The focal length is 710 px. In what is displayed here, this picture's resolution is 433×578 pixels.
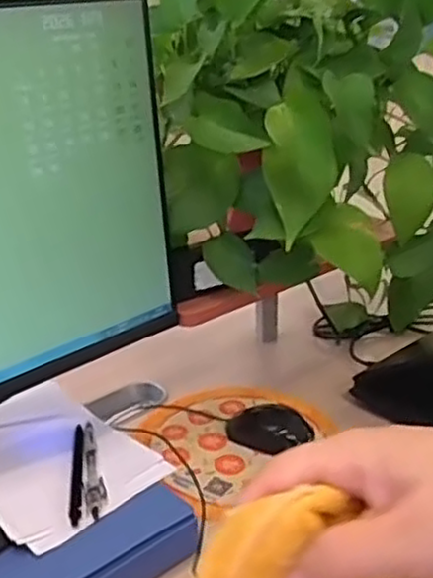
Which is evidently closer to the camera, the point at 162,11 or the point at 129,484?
the point at 129,484

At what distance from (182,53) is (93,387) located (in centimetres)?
44.0

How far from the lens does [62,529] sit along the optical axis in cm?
56.6

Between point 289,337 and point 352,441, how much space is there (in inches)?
25.64

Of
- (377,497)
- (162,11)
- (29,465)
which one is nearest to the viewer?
(377,497)

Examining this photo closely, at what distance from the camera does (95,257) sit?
2.108 feet

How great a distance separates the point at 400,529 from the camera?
268 millimetres

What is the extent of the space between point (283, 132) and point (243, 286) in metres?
0.167

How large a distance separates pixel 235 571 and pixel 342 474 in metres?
0.060

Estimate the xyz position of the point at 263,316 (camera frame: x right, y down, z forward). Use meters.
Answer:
(0.062, 0.036, 0.938)

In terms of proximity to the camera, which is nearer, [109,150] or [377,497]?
[377,497]

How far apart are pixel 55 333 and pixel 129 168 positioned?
16.2cm

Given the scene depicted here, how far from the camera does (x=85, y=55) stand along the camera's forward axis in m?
0.573

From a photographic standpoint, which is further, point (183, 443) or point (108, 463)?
point (183, 443)

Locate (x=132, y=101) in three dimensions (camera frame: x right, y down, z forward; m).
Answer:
(-0.073, -0.165, 0.618)

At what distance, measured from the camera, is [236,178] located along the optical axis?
688 millimetres

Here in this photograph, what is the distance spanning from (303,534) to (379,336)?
0.682 metres

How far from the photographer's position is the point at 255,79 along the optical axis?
696mm

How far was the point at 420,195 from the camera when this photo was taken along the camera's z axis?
0.748 m

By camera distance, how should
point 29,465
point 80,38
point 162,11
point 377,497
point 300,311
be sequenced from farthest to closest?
1. point 300,311
2. point 162,11
3. point 29,465
4. point 80,38
5. point 377,497

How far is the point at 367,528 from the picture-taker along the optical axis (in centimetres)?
27.1

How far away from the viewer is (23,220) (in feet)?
1.923

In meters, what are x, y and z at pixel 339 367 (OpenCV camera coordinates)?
(0.151, 0.097, 0.871)
